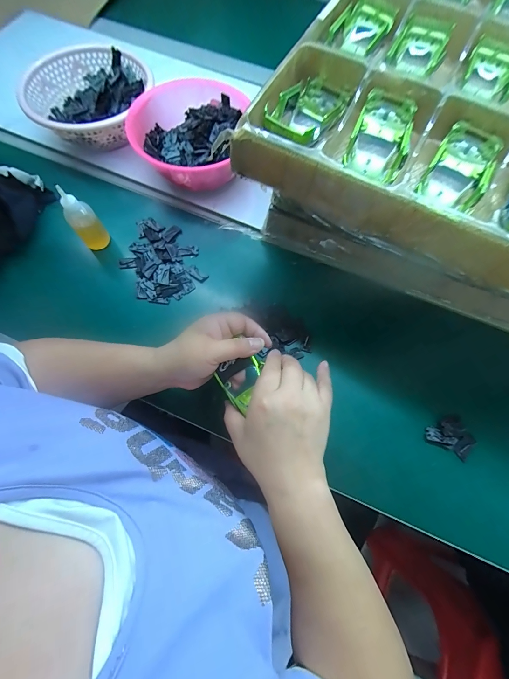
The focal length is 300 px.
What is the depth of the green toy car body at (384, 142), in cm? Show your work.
Edges: (399, 98), (369, 179)
Physical size ≈ 9.2 cm
Size in pixels = √((399 - 369)² + (179 - 98)²) = 86 px
Depth = focal length × physical size / size in pixels = 300 × 9.2 / 86 = 32.1 cm
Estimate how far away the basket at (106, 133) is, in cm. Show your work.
Edges: (17, 92), (127, 140)
Physical size ≈ 20.1 cm
Size in pixels = √((127 - 17)² + (140 - 92)²) = 120 px
Depth = focal length × physical size / size in pixels = 300 × 20.1 / 120 = 50.2 cm
